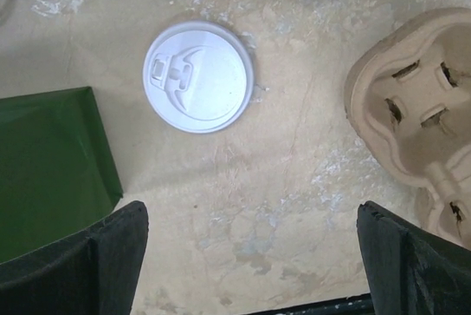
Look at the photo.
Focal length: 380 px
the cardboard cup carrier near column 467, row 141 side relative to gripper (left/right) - right
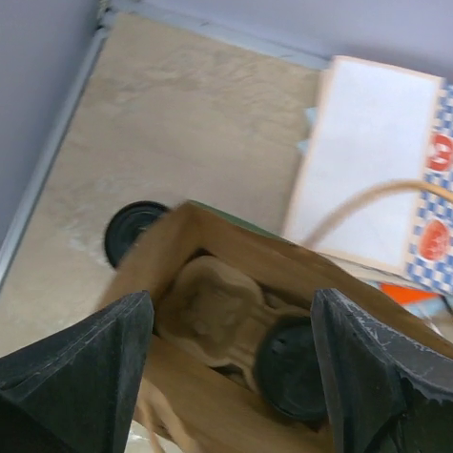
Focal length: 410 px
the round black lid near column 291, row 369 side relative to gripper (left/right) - right
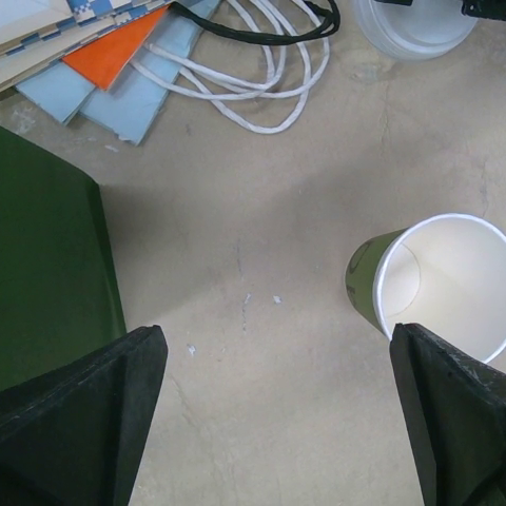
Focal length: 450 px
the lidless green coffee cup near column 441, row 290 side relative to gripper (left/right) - right
